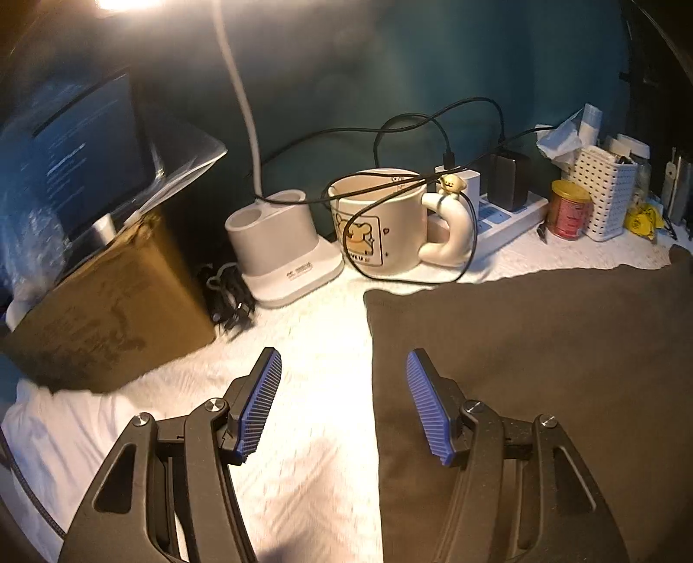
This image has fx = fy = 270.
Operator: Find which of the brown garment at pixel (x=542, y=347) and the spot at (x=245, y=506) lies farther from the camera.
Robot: The brown garment at pixel (x=542, y=347), it's more distant.
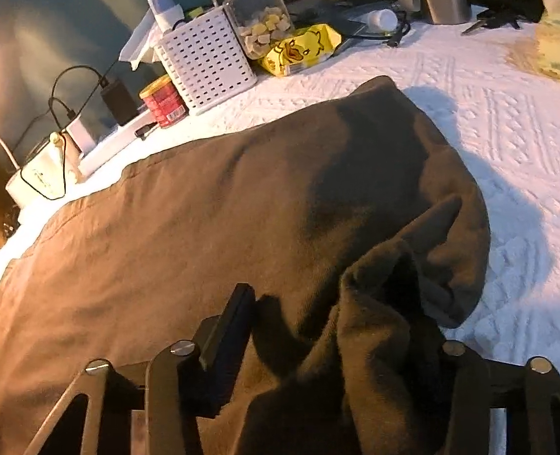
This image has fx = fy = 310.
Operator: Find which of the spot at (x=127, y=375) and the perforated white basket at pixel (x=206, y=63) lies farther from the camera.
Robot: The perforated white basket at pixel (x=206, y=63), it's more distant.
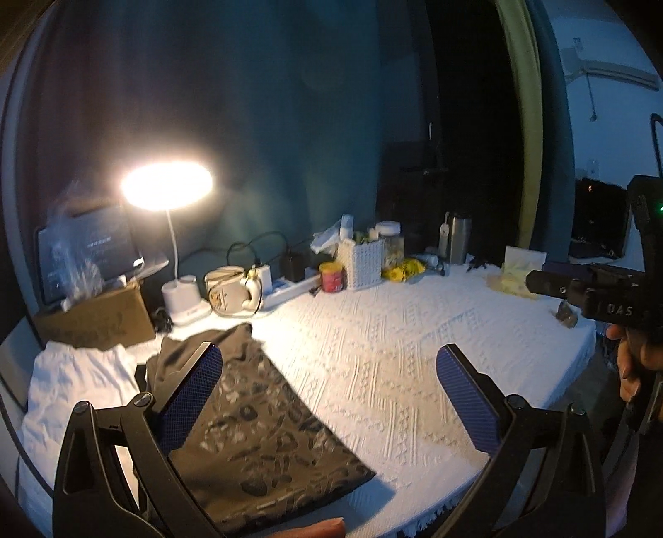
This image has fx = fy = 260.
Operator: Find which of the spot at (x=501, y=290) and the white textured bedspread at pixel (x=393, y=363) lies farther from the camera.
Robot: The spot at (x=501, y=290), it's more distant.
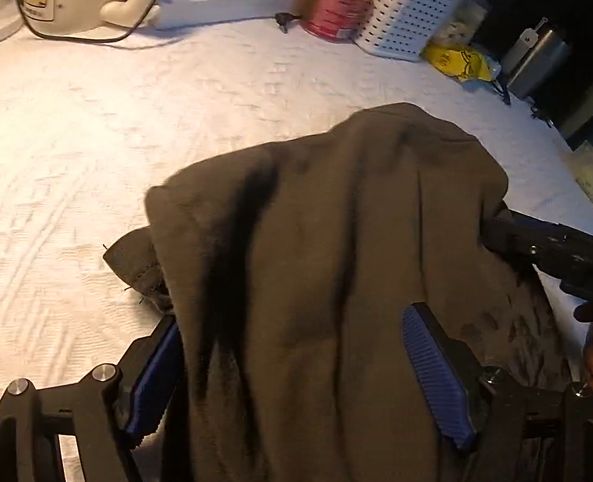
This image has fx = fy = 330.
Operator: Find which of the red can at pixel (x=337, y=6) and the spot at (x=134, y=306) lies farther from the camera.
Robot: The red can at pixel (x=337, y=6), it's more distant.
